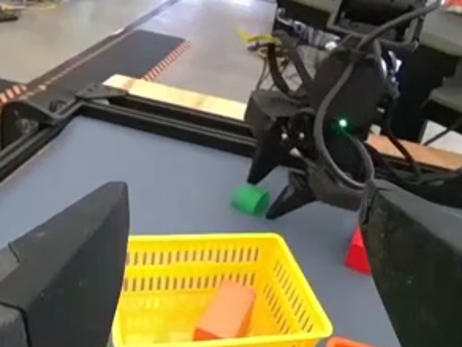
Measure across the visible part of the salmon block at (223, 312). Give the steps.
Real span ≈ 3.2 cm
Opposite edges: (206, 308), (247, 319)
Span in the image = √((247 - 206)² + (319 - 308)²) = 42 px
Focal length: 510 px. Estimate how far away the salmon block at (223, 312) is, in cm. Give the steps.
Distance from the camera = focal length · real span / span in the image = 510 · 3.2 / 42 = 38.9 cm
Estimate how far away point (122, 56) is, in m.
3.420
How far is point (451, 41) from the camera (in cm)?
84.8
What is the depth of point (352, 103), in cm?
43.9
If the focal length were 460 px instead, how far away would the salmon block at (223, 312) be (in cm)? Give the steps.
Distance from the camera = focal length · real span / span in the image = 460 · 3.2 / 42 = 35.0 cm
